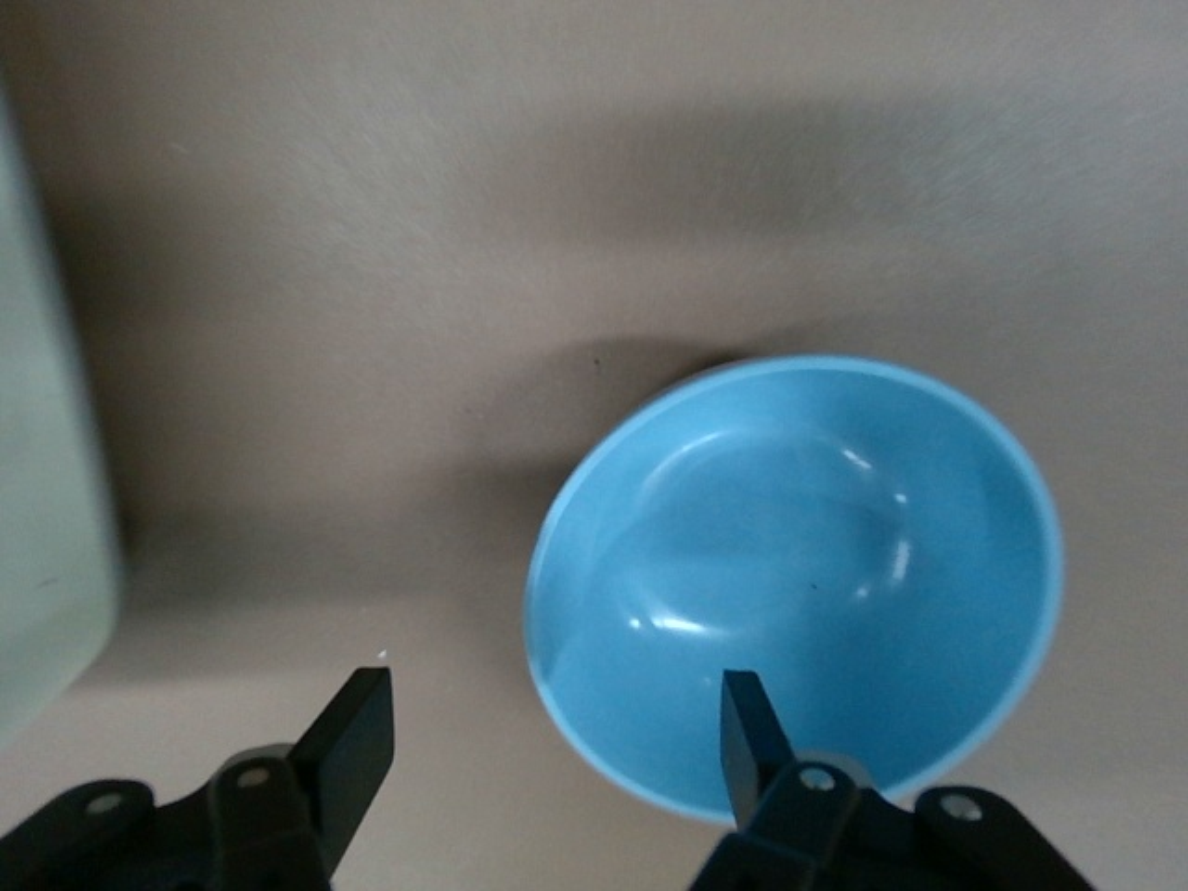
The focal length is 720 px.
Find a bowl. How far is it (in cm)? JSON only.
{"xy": [823, 524], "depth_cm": 21.5}
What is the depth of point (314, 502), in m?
0.21
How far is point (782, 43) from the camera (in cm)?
17.9
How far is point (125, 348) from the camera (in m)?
0.20
